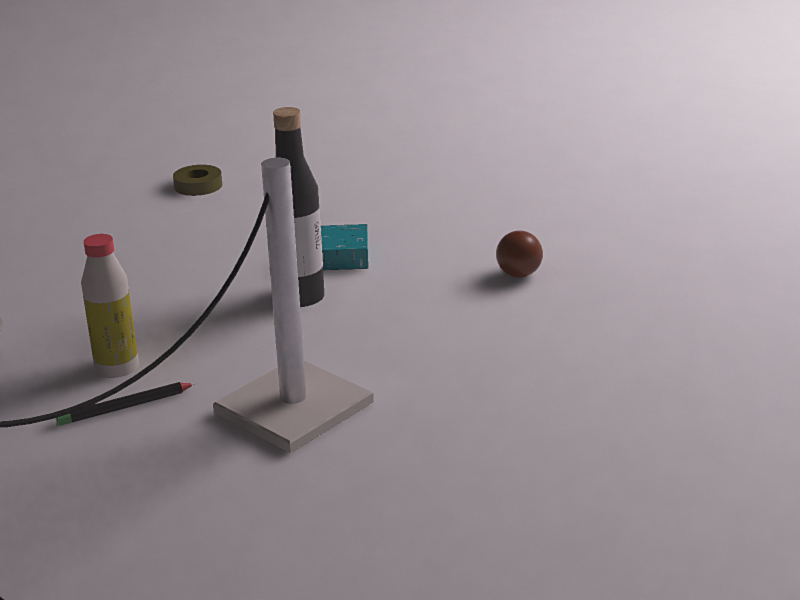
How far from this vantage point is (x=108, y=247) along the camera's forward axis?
4.449ft

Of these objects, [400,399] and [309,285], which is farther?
[309,285]

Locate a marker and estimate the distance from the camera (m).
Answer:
(124, 402), 1.352 m

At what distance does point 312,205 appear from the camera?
1.493 m

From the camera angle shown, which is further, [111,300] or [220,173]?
[220,173]

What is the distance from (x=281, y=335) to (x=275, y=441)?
0.104 m

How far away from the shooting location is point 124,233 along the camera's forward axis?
1735 millimetres

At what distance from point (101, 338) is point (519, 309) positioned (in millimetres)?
474

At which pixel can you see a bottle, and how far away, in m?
(108, 309), 1.374 m

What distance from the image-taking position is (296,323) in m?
1.292

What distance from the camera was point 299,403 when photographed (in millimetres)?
1331

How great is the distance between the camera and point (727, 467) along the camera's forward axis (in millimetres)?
1241

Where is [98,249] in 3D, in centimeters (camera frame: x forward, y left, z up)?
(135.1, 30.9, 5.2)

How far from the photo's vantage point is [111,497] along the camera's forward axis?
122.5cm

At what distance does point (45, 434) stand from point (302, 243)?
0.365 m

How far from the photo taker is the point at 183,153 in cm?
198.0

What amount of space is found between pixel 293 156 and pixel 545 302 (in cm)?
33.9

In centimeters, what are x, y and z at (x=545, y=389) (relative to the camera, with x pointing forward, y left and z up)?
(137.0, -15.2, -9.3)
